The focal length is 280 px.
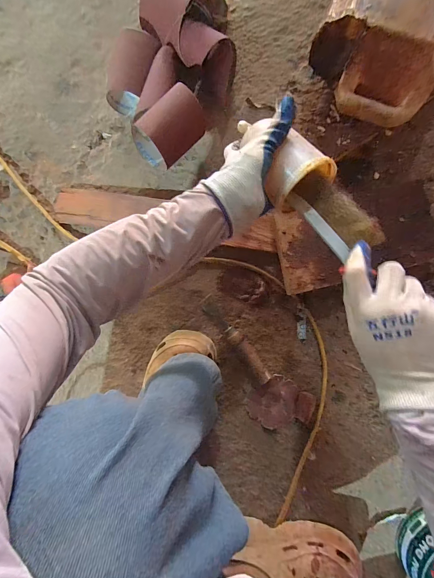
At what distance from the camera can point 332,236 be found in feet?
1.077

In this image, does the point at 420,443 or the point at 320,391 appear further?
the point at 320,391

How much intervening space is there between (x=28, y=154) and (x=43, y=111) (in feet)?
0.296

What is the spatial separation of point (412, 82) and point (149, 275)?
0.471 meters

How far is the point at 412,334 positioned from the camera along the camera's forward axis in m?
0.264

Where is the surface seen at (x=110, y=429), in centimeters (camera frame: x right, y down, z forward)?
(-6.2, 8.3, 16.6)

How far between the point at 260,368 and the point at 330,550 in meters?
0.322

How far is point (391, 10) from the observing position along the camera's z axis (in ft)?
1.259

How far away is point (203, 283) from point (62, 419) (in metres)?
0.390

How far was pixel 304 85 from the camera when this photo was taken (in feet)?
1.727

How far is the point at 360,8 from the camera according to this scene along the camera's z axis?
0.389 meters

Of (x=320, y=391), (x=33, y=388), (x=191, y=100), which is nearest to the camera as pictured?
(x=33, y=388)

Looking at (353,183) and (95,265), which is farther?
(353,183)

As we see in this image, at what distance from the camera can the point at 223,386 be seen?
548 mm

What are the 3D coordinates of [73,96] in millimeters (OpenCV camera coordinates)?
(-284, -381, 563)

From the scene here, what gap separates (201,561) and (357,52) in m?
0.602

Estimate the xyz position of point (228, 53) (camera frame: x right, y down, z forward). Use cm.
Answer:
(1.8, -39.4, 47.6)

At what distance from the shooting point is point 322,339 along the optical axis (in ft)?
1.695

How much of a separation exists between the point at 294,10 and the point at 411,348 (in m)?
0.632

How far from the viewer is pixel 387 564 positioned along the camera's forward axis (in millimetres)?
525

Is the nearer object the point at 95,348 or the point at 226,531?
the point at 226,531

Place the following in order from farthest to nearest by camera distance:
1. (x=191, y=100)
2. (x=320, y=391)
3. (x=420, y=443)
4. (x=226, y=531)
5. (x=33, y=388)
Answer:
1. (x=320, y=391)
2. (x=191, y=100)
3. (x=420, y=443)
4. (x=226, y=531)
5. (x=33, y=388)

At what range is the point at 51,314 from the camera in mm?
230
